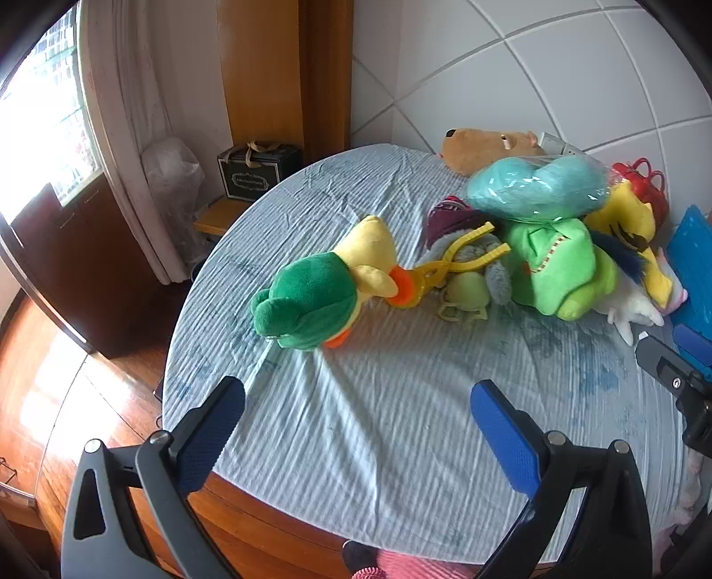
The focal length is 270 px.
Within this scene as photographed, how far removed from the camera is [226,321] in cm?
35.6

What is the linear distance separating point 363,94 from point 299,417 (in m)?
0.904

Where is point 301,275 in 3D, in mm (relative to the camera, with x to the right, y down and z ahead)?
(-55, -27, 273)

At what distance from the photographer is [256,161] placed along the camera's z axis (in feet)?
2.314

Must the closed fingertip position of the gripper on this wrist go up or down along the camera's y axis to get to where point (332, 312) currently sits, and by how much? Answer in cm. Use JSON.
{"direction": "up", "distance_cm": 2.4}

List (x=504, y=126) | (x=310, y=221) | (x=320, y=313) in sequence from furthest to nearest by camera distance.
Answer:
(x=504, y=126) > (x=310, y=221) > (x=320, y=313)

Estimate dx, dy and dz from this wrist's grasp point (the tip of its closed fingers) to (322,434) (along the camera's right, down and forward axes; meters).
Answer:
(-0.036, 0.110, 0.144)

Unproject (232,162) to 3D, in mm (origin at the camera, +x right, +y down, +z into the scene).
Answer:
(-395, -448, 733)

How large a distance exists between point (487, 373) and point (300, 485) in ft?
0.866

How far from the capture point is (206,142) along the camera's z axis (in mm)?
988

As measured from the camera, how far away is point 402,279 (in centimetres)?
31.2

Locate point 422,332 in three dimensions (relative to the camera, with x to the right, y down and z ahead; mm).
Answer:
(88, 41, 355)

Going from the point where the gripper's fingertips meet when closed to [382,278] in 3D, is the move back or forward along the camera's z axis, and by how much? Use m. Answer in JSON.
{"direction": "forward", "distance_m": 0.156}

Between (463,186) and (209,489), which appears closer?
(463,186)

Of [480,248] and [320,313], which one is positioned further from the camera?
[480,248]

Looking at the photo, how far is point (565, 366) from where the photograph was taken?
320 mm

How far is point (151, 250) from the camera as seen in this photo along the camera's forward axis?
1.113 m

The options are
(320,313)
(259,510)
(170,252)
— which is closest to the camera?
(320,313)

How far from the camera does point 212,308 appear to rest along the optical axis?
368 mm

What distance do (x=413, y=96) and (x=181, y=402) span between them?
940 mm

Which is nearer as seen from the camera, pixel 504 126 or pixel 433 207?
pixel 433 207

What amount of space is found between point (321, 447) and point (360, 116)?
3.040 feet

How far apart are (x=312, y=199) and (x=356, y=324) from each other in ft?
1.031

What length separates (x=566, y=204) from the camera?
279 mm

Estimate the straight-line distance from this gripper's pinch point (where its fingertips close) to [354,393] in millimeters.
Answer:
187

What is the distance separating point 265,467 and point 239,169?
2.731ft

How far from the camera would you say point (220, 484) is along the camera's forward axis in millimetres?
810
